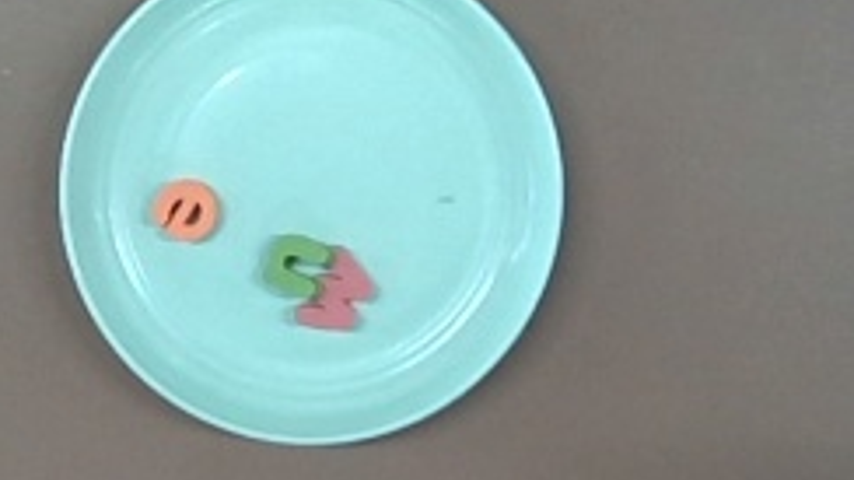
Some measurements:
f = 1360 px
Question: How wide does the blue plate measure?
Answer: Around 19.8 cm, I'd say.

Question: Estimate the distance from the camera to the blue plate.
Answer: Roughly 54.8 cm from the viewpoint.

